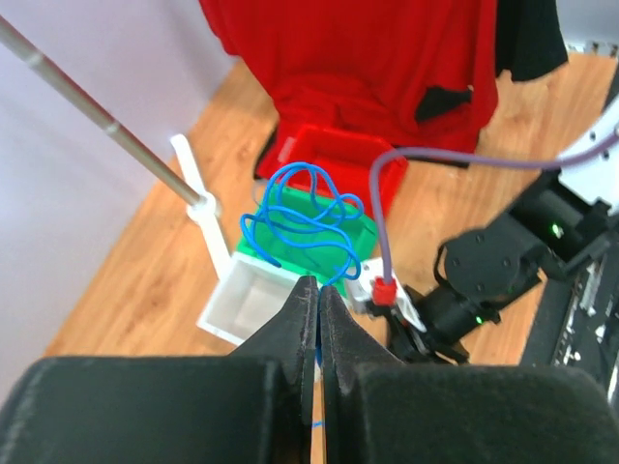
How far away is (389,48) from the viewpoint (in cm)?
58.3

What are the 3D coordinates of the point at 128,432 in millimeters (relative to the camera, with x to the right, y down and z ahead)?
(-14, 15, 31)

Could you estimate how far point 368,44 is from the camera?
0.60m

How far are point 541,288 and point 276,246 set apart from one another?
1.308 ft

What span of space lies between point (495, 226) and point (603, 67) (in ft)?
1.84

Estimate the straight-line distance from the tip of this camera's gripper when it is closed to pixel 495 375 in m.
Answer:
0.12

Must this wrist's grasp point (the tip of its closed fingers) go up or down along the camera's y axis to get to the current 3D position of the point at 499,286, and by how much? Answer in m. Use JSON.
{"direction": "down", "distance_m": 0.021}

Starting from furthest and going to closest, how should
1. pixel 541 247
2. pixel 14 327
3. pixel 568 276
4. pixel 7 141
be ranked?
pixel 14 327
pixel 7 141
pixel 568 276
pixel 541 247

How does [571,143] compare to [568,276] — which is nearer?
[568,276]

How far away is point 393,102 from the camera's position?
26.41 inches

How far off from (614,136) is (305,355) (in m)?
0.33

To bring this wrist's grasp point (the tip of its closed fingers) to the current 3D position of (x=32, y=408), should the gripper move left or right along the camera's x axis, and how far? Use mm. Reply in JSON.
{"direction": "left", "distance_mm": 25}

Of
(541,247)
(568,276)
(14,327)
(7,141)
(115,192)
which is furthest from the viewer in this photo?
(115,192)

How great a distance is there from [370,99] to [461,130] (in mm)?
159

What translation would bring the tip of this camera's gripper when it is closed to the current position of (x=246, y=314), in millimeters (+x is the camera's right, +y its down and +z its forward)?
(-103, 110, 512)

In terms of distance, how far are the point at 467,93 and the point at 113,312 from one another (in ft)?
2.20

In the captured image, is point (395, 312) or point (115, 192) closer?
point (395, 312)

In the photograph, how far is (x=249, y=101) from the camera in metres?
0.86

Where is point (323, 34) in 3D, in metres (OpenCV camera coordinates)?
(0.021, -0.296, 0.626)

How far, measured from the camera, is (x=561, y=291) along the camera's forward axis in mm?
555

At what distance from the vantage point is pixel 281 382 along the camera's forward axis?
4.2 centimetres

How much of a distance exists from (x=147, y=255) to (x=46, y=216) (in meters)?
0.17

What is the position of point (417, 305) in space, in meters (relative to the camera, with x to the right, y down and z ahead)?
(0.107, 0.073, 0.409)

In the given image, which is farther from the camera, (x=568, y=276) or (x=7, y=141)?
(x=7, y=141)

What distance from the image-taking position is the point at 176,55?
0.78 m

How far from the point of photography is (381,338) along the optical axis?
586 mm

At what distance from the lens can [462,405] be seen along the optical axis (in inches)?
1.26
